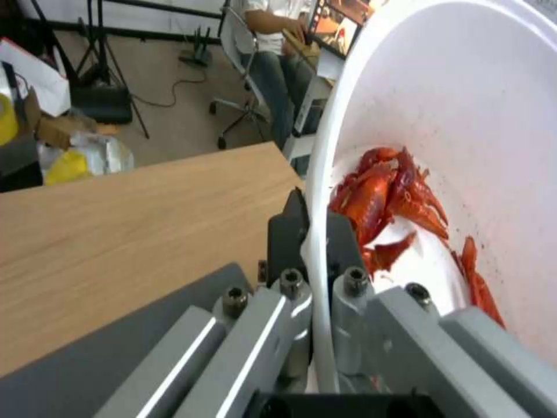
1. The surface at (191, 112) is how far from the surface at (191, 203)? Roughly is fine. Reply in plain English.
Just about 180 centimetres.
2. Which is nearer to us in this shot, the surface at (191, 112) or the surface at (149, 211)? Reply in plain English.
The surface at (149, 211) is closer to the camera.
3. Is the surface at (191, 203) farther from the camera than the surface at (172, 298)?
yes
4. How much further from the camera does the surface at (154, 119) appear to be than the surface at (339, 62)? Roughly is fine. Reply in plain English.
The surface at (154, 119) is farther by 69 centimetres.
